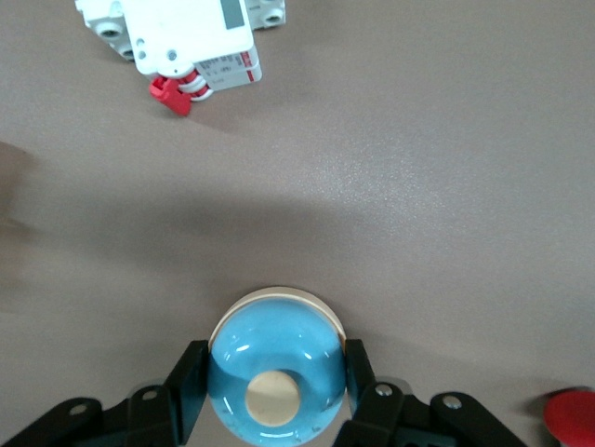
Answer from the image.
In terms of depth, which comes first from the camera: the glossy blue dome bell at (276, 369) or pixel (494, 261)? glossy blue dome bell at (276, 369)
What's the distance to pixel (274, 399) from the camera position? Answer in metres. 0.128
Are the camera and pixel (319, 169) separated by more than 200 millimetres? no
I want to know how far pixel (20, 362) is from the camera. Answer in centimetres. 17.0
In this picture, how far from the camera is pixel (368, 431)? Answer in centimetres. 8.8
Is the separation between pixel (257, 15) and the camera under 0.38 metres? yes
